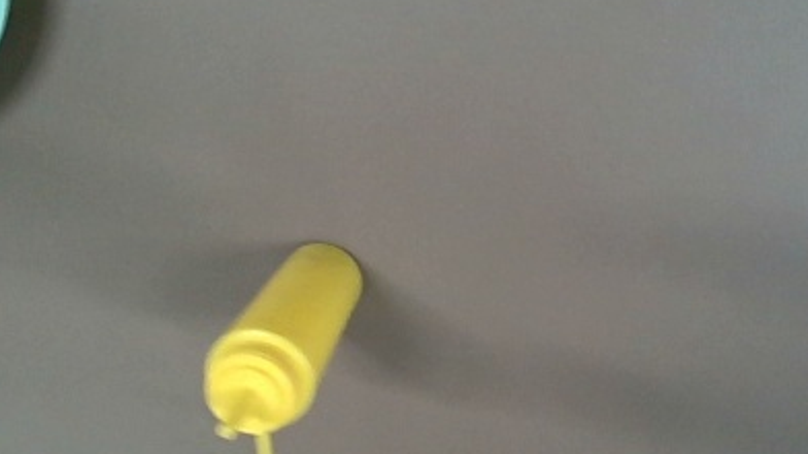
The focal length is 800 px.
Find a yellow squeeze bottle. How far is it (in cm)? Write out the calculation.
Pixel: (264, 372)
Edge pixels: (204, 365), (314, 392)
Size in pixels = sqrt((314 - 204)^2 + (392 - 365)^2) = 113 px
Actual size ≈ 5.0 cm
Depth = focal length * actual size / size in pixels = 800 * 5.0 / 113 = 35.4 cm
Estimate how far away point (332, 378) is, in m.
0.495
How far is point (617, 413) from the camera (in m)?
0.484
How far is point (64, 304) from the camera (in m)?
0.495
